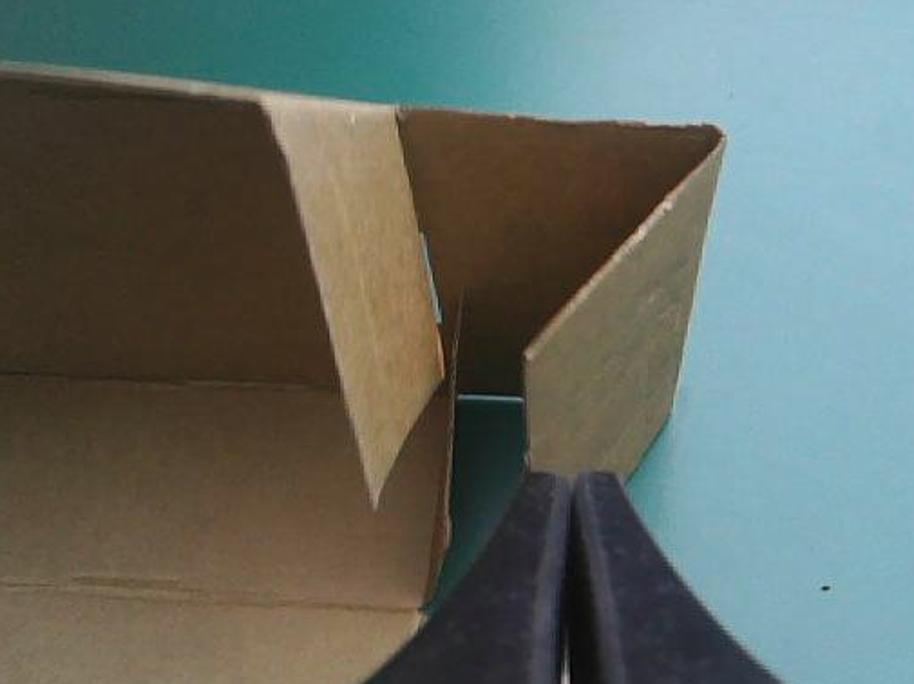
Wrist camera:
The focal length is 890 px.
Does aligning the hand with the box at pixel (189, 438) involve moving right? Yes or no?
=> no
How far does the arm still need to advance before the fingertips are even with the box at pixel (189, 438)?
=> ~241mm
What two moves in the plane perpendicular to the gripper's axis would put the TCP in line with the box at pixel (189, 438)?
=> left by 163mm / down by 121mm
